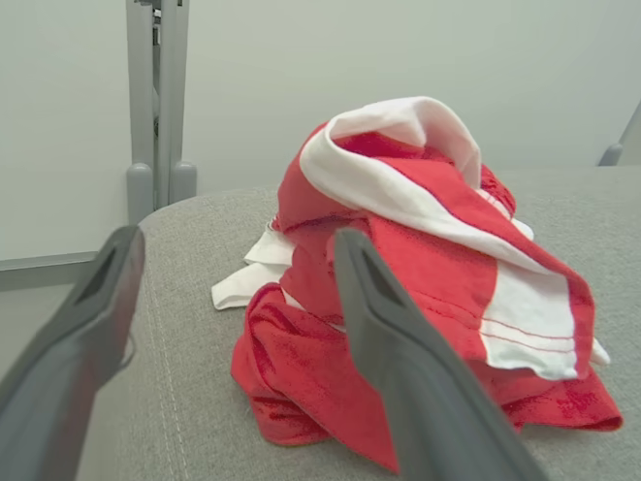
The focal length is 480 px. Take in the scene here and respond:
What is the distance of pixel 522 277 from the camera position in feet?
0.600

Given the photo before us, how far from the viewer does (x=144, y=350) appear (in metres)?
0.297

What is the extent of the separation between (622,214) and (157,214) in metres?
0.400

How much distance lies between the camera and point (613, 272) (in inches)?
14.97

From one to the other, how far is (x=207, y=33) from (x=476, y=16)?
407 millimetres

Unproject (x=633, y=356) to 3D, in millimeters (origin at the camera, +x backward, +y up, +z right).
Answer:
(-308, -64, 173)

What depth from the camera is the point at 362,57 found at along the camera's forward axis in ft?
2.285

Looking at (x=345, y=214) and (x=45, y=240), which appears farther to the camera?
(x=45, y=240)

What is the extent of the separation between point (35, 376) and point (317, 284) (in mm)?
156

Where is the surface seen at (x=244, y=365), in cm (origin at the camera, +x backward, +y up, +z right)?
(-23.8, -6.1, -3.7)

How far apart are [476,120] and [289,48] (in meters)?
0.373

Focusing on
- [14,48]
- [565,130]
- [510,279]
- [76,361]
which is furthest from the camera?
[565,130]

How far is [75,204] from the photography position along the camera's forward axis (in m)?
0.638

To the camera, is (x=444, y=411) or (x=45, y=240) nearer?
(x=444, y=411)

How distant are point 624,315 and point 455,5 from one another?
53.5 centimetres

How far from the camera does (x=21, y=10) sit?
473mm

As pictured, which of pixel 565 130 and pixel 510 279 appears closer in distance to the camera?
pixel 510 279

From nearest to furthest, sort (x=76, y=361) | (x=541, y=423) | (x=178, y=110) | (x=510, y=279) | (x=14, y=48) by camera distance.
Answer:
(x=76, y=361)
(x=510, y=279)
(x=541, y=423)
(x=14, y=48)
(x=178, y=110)

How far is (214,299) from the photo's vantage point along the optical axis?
0.991 feet

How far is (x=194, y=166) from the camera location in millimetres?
682

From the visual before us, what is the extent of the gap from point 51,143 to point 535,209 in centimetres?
55.8

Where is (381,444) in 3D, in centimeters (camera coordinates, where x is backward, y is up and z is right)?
(-21.2, -8.4, 2.4)

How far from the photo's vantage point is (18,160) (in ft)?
1.860
